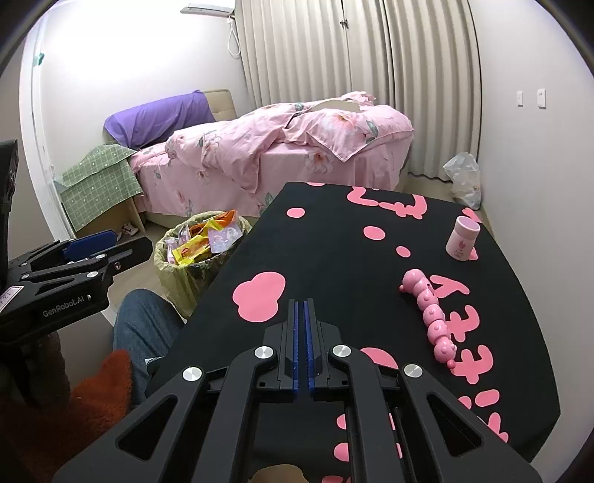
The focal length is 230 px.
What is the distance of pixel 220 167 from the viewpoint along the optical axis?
771 mm

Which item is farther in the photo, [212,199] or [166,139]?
[166,139]

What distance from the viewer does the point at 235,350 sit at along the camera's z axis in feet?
0.763

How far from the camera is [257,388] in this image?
0.212ft

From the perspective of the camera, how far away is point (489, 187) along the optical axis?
121.8 cm

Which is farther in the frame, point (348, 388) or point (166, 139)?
point (166, 139)

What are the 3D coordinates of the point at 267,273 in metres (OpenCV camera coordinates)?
(-0.043, 0.034, 0.334)

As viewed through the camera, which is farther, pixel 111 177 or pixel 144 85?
pixel 144 85

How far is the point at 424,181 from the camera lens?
6.400 ft

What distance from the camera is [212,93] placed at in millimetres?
2038

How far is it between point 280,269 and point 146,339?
0.858ft

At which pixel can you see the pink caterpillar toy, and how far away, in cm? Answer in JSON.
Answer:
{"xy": [428, 316], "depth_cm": 23.4}

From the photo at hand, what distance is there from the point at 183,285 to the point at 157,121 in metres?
2.009

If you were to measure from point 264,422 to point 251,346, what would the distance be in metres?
0.089

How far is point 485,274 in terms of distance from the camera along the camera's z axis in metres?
0.306

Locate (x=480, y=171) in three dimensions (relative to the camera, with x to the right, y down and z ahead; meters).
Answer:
(1.631, -0.693, 1.463)

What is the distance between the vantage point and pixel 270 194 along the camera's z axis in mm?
835

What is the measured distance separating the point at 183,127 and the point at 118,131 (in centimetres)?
67.6
